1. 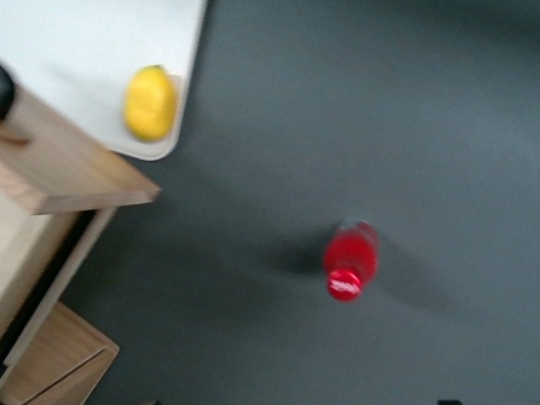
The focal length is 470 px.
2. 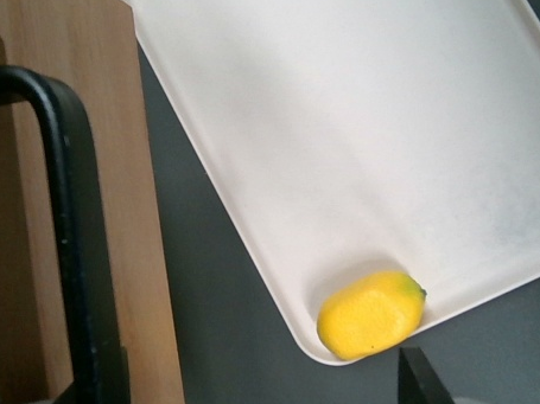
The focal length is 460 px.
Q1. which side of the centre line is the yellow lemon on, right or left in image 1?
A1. Left

